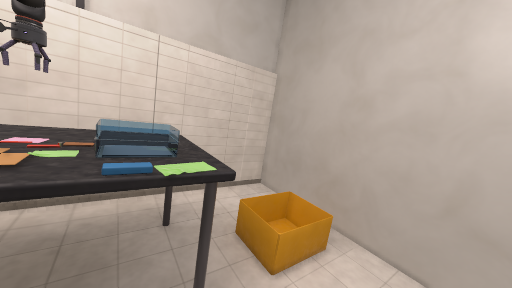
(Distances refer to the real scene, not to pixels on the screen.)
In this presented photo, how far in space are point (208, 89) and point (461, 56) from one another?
2.089 meters

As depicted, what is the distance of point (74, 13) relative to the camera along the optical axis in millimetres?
1460

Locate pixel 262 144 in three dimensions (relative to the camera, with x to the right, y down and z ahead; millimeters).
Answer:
(95, 7, 2792)

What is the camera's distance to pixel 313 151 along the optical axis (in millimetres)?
2143

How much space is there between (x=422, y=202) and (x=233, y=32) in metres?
2.433

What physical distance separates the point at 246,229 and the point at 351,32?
202.6cm

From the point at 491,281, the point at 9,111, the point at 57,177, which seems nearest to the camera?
the point at 57,177

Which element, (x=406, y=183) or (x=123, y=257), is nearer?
(x=123, y=257)

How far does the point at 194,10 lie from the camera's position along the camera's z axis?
1.974m

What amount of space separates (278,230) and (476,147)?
1490 mm

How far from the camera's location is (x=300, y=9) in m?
2.369

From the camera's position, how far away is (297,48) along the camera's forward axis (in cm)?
238.8

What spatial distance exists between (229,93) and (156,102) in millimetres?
816

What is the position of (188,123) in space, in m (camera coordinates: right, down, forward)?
(-0.749, -0.227, 2.122)

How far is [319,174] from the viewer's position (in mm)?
2070

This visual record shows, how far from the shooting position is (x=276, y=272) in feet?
4.108

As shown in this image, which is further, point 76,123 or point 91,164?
point 76,123

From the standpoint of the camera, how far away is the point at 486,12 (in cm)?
116.1

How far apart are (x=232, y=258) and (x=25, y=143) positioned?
1244 mm

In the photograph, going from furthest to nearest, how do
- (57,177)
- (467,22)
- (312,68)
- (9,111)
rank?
(312,68)
(9,111)
(467,22)
(57,177)

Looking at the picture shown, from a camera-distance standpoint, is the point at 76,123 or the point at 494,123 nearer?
the point at 494,123

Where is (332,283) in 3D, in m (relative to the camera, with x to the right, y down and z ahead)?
(0.501, 0.914, 1.253)

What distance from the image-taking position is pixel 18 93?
1.386 m
